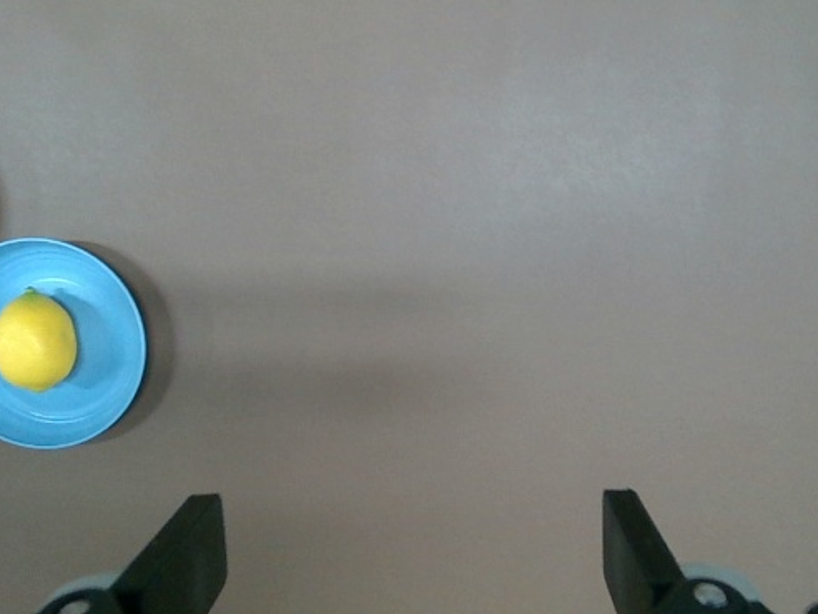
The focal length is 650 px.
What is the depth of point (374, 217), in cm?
60.0
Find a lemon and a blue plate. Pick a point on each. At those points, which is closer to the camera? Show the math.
Lemon: at (34, 338), depth ≈ 55.9 cm
Blue plate: at (64, 416), depth ≈ 61.5 cm
Depths: 55.9 < 61.5
Closer: lemon
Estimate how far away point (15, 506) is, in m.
0.637
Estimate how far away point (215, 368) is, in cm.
61.8
